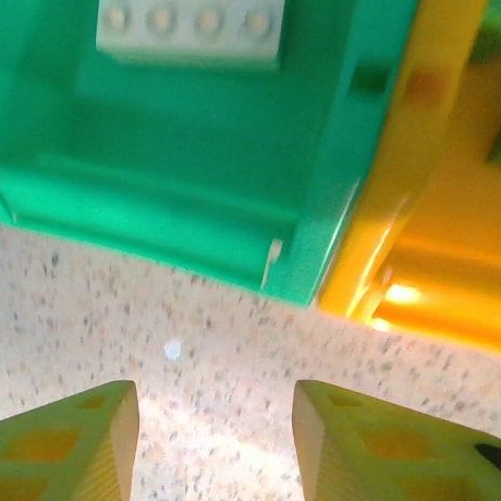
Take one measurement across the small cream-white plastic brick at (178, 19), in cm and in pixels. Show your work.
True size ≈ 6.2 cm
Opposite edges: (98, 16), (281, 23)
Size in the image = √((281 − 98)² + (23 − 16)²) = 183 px
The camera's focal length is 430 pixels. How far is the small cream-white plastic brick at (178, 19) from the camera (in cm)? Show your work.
Depth = focal length × true size / size in the image = 430 × 6.2 / 183 = 14.6 cm
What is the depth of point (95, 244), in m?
0.146
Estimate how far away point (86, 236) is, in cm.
14.4
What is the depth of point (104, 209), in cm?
13.1
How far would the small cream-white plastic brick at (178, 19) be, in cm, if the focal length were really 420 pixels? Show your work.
Depth = focal length × true size / size in the image = 420 × 6.2 / 183 = 14.2 cm
